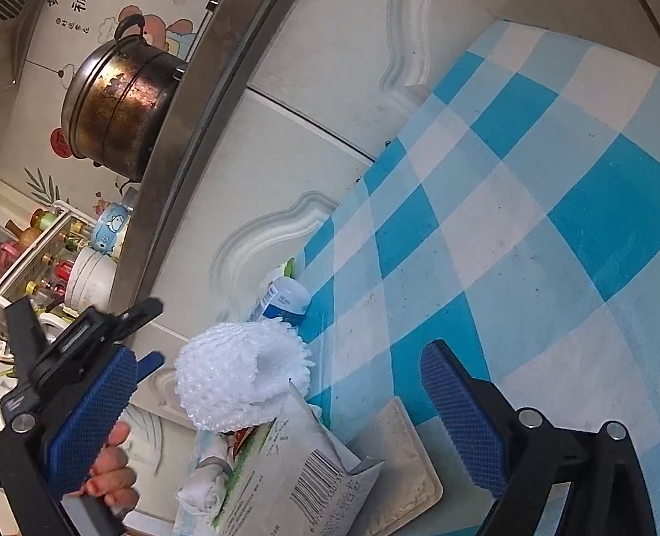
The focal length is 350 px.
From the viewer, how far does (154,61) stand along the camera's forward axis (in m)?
0.475

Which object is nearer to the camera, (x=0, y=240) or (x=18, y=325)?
(x=18, y=325)

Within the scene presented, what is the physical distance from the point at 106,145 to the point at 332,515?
2.034ft

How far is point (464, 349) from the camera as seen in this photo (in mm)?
156

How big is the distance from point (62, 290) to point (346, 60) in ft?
2.654

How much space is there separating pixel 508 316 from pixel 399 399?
6.5cm

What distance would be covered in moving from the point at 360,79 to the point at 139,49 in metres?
0.440

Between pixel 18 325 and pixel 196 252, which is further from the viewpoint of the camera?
pixel 196 252

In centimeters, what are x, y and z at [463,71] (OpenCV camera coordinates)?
(12.5, -17.0, 26.4)

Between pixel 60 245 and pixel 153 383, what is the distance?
0.452 meters

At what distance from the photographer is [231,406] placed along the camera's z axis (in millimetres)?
192

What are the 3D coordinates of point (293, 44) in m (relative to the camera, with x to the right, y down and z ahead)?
(-0.029, -0.209, 0.282)

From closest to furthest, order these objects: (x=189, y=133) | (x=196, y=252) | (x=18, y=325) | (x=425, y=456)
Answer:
(x=425, y=456)
(x=18, y=325)
(x=189, y=133)
(x=196, y=252)

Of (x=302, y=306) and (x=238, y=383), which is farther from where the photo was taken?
(x=302, y=306)

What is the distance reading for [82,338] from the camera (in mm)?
207

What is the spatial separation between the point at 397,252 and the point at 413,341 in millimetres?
76

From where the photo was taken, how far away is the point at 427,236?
0.223 m

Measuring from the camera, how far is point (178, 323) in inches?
21.16

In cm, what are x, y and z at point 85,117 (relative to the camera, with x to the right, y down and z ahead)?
(-40.3, -25.3, 44.7)

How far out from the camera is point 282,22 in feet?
0.876

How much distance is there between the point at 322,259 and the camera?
1.187ft

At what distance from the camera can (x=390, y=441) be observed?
0.151 m

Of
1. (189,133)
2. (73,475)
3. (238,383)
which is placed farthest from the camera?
(189,133)
